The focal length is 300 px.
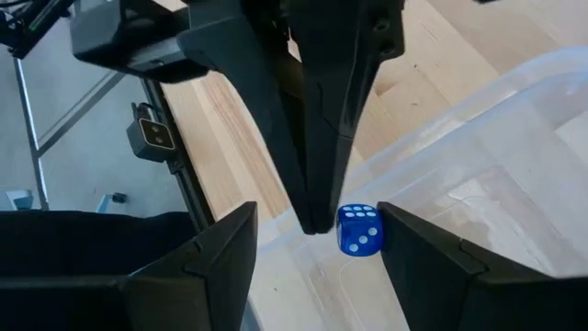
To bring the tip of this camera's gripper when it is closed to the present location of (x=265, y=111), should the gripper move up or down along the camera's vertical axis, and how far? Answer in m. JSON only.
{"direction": "up", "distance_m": 0.036}

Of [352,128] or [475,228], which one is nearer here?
[352,128]

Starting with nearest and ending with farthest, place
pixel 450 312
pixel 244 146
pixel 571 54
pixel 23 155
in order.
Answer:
pixel 450 312, pixel 571 54, pixel 244 146, pixel 23 155

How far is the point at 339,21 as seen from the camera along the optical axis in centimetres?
7.7

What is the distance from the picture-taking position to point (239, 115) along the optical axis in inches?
14.75

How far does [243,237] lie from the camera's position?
3.31 inches

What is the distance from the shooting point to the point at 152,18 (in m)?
0.099

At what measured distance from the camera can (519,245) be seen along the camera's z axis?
23.8 centimetres

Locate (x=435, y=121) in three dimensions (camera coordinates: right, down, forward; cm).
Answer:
(13.4, -4.0, 28.0)

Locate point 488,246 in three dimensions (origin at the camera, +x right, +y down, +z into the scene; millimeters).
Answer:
(163, 69, 247)

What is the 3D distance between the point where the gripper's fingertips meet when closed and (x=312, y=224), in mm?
6

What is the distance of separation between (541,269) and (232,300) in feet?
0.863

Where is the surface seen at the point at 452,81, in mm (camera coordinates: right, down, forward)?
(151, -78, 280)

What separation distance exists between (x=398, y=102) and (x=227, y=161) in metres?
0.208

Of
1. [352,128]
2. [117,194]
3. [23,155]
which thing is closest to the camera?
[352,128]

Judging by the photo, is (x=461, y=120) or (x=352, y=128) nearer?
(x=352, y=128)

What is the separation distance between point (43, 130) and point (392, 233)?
2.599 metres

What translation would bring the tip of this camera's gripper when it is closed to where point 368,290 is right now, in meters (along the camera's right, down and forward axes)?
(0.061, 0.099, 0.169)

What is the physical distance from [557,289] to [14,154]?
2872mm

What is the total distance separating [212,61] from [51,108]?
2.541m

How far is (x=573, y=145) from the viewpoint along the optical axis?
0.235 m

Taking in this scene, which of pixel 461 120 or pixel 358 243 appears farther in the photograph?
pixel 461 120

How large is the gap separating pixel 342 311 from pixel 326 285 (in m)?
0.027

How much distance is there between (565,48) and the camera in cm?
24.9

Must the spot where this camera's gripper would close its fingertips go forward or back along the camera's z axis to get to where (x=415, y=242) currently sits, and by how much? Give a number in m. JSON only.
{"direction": "back", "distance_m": 0.030}

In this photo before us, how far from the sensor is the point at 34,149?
6.584ft

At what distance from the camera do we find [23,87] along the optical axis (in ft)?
7.295
